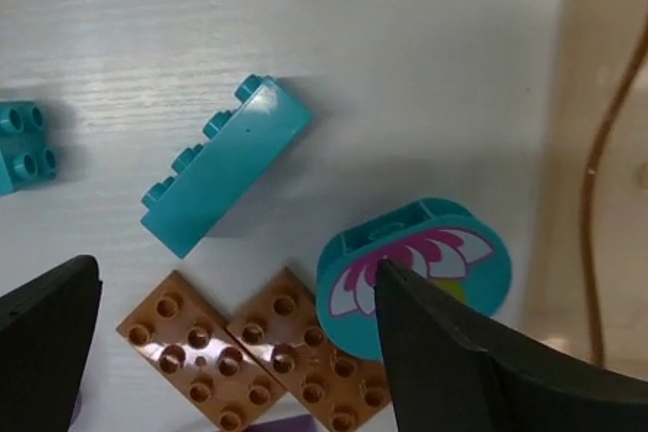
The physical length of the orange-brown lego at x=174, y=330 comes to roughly 0.06 m.
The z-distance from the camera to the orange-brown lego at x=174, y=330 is 0.22 m.
